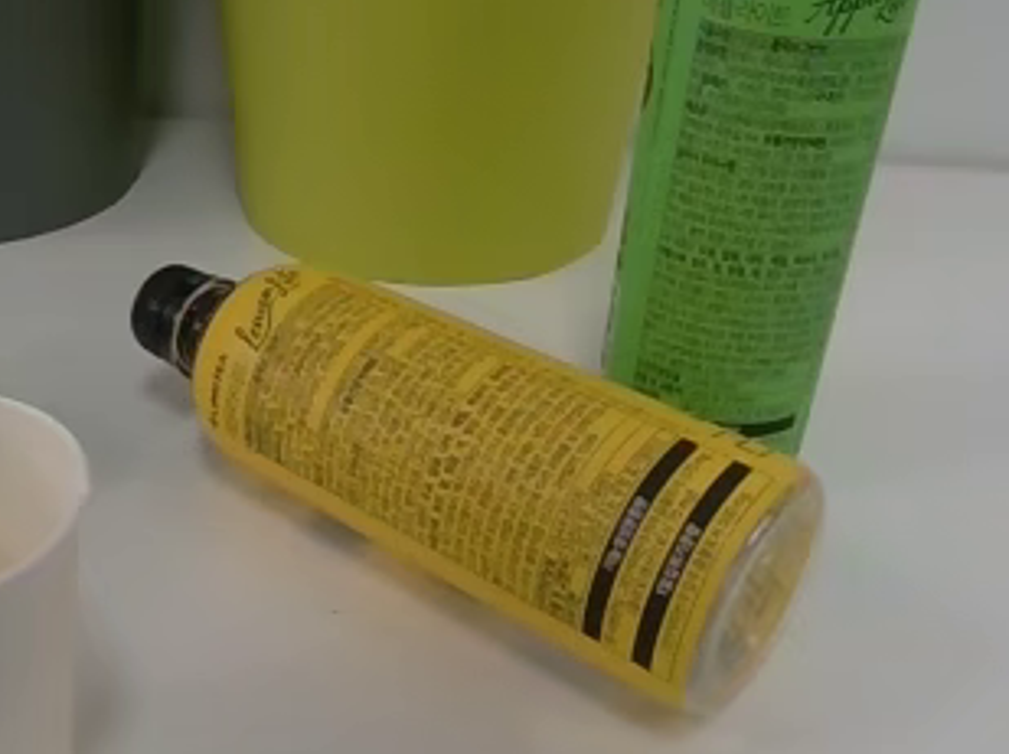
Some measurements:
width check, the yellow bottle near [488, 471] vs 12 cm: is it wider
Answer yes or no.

no

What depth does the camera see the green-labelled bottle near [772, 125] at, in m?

0.315

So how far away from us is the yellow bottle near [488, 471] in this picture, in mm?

300

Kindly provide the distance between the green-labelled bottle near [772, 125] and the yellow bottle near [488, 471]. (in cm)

11.3

